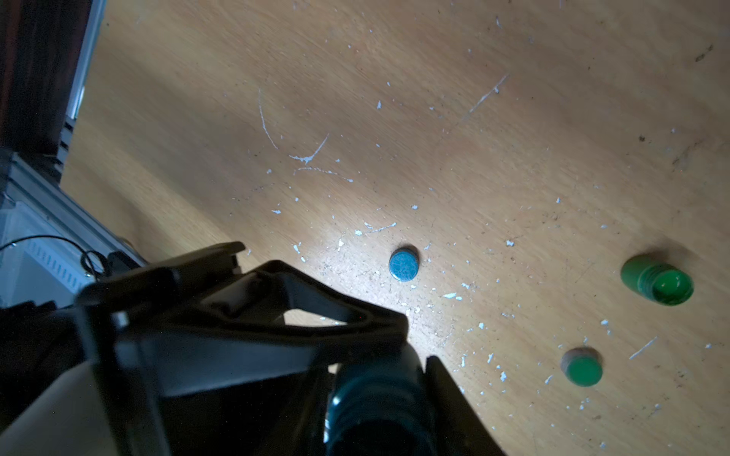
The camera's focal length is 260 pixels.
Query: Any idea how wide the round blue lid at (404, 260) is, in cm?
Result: Just about 3.1 centimetres.
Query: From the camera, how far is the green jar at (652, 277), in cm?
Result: About 21.6 centimetres from the camera.
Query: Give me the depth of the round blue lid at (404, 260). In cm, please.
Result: Estimated at 27.7 centimetres.
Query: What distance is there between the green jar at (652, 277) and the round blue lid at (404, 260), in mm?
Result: Estimated: 211 millimetres.
